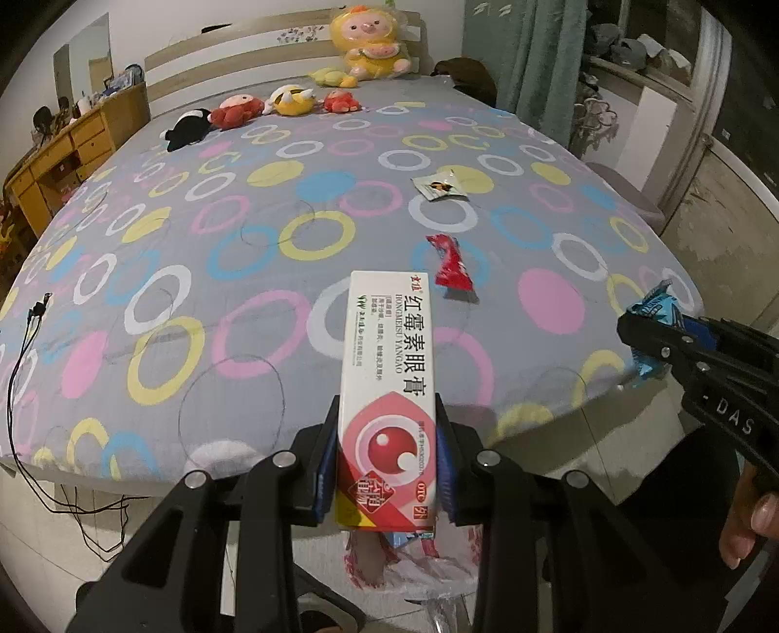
- Not the length, the width: how wide is the ointment box at [385, 390]? (in mm)
- 33 mm
- Guess how far the ointment box at [385, 390] is from the lens. (in mm)
- 101 mm
